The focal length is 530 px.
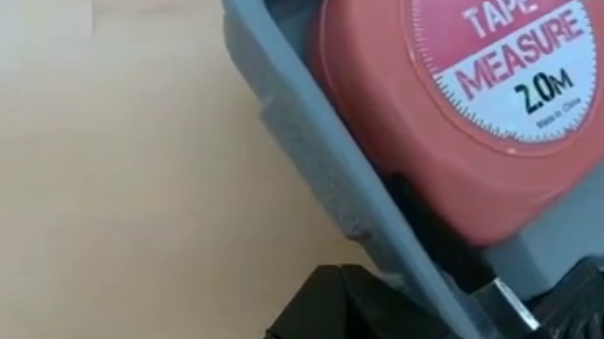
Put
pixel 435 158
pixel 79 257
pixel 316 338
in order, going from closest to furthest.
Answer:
pixel 316 338
pixel 435 158
pixel 79 257

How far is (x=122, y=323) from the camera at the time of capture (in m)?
0.136

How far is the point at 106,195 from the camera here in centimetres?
13.8

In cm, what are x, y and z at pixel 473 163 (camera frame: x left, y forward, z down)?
(-2.9, 9.3, -0.1)

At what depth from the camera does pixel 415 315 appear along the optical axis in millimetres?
79

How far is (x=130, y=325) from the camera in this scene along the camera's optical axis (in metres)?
0.137

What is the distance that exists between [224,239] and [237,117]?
3.3 cm

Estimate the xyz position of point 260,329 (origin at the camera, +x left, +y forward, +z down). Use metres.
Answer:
(0.011, 0.141, 0.043)

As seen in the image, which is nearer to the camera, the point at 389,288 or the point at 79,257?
the point at 389,288

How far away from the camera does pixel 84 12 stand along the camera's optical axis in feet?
0.462

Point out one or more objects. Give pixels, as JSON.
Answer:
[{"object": "red tape measure", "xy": [491, 53]}]

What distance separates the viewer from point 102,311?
0.446 ft

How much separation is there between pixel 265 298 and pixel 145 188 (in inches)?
1.71

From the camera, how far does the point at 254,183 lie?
14.4cm

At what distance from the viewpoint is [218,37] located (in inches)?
5.72

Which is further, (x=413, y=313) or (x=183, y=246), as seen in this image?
(x=183, y=246)

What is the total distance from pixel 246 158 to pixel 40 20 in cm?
6.5

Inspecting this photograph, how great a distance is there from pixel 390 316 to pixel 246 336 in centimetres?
7.2
